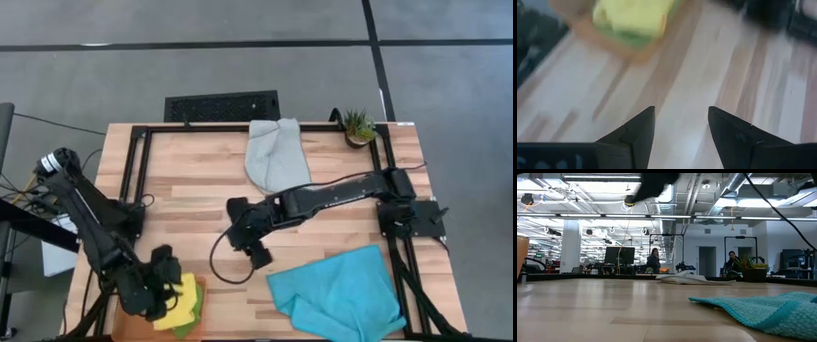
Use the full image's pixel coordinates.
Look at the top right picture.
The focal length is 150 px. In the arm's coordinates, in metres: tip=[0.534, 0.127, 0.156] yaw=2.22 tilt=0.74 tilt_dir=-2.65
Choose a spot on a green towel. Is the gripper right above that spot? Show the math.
Green towel: at (640, 41)
Spot straight below the gripper: (660, 130)
Offset right in the image: about -0.040 m
Offset up in the image: about 0.127 m
Image right, in the arm's axes = (cos(yaw), sin(yaw)) = (cos(2.22), sin(2.22)) = (-0.605, 0.797)
Image up, in the arm's axes = (-sin(yaw), cos(yaw)) = (-0.797, -0.605)
Move = offset right * image right + offset up * image up = -0.040 * (-0.605, 0.797) + 0.127 * (-0.797, -0.605) = (-0.077, -0.109) m
New position = tip + move = (0.534, 0.127) + (-0.077, -0.109) = (0.457, 0.018) m
Distance to move = sqrt((-0.077)^2 + (-0.109)^2) = 0.133 m
Lined up (within 0.02 m)? 0.133 >= 0.02, so no
